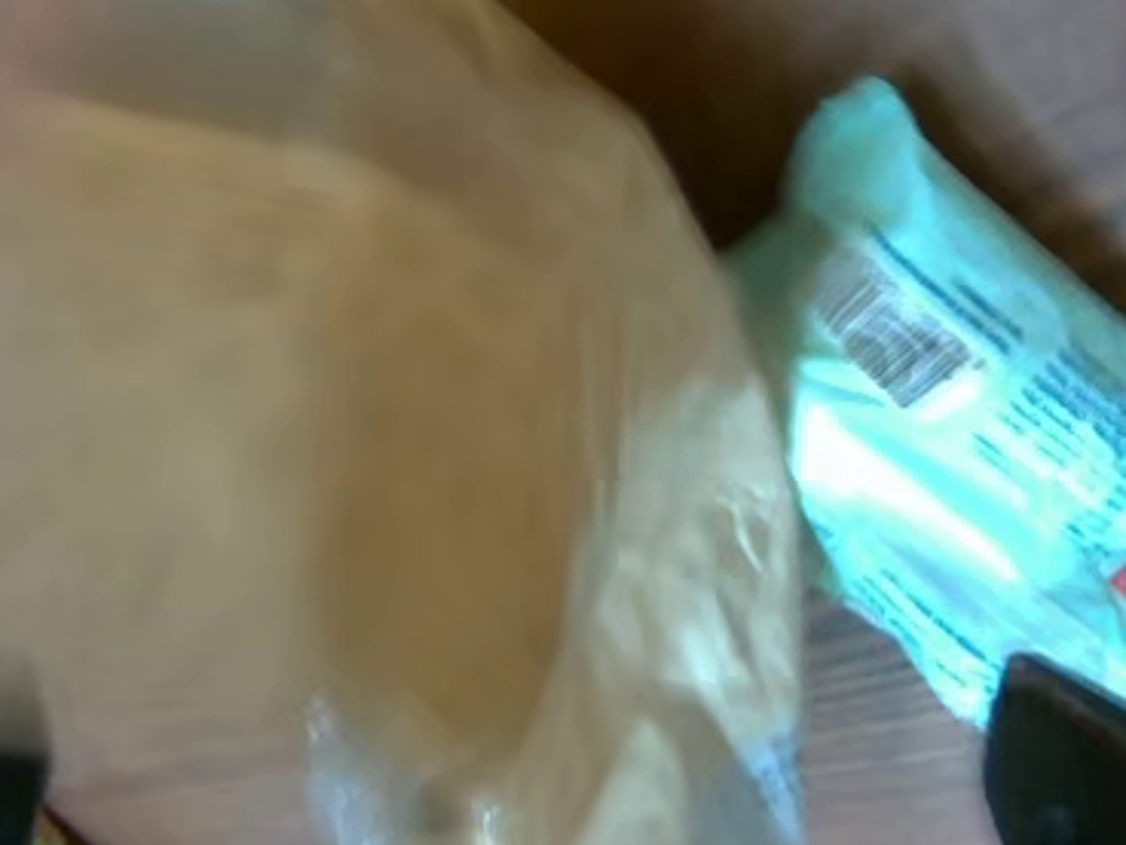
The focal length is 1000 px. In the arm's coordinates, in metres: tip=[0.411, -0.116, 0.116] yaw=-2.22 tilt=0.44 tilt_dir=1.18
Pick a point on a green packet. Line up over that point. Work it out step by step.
Green packet: at (1075, 509)
Where the gripper would land: (744, 290)
Gap right in the image: about 0.057 m
Gap up in the image: about -0.022 m
Image right, in the arm's axes = (cos(yaw), sin(yaw)) = (cos(-2.22), sin(-2.22)) = (-0.605, -0.797)
Image up, in the arm's axes = (-sin(yaw), cos(yaw)) = (0.797, -0.605)
Move = gap right * image right + gap up * image up = 0.057 * (-0.605, -0.797) + (-0.022) * (0.797, -0.605) = (-0.052, -0.032) m
Target = tip + move = (0.411, -0.116) + (-0.052, -0.032) = (0.359, -0.148) m
Length of the move = sqrt((-0.052)^2 + (-0.032)^2) = 0.061 m
Already lined up (within 0.02 m)? 0.061 >= 0.02, so no
